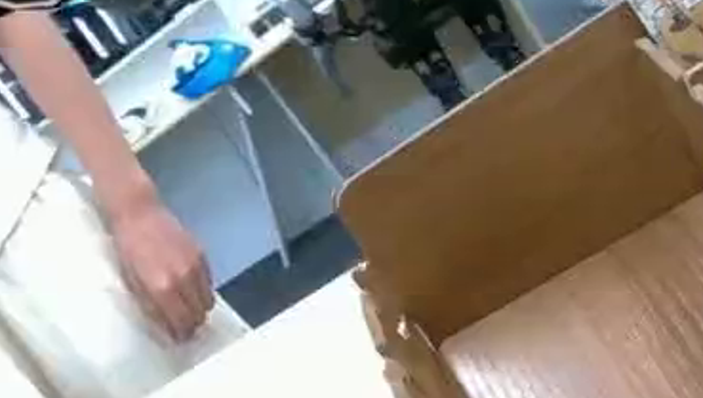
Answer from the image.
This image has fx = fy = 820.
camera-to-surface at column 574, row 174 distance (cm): 24
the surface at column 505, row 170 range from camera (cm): 24
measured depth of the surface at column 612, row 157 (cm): 24
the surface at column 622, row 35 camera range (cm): 23
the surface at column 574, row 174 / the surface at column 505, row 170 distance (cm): 2
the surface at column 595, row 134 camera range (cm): 24
